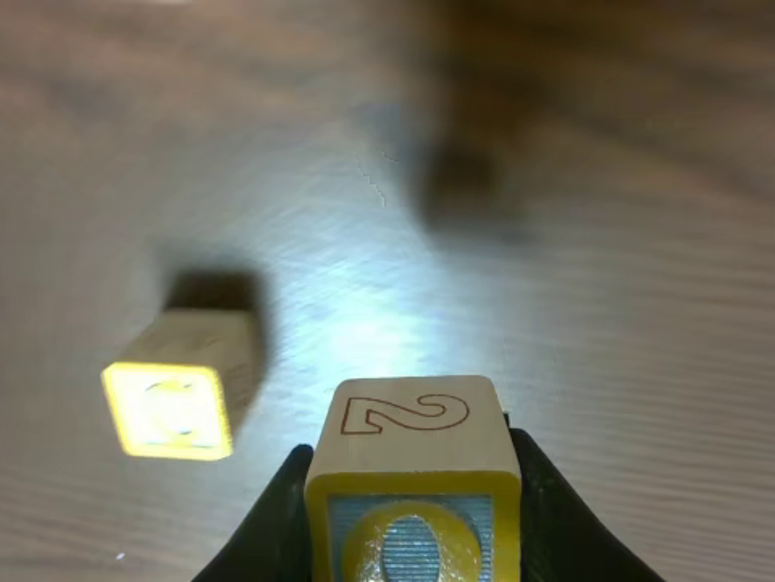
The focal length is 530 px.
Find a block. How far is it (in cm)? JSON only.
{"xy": [415, 474], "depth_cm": 7.0}
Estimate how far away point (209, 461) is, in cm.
18.4
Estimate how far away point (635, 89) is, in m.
0.122
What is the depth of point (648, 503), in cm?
17.3
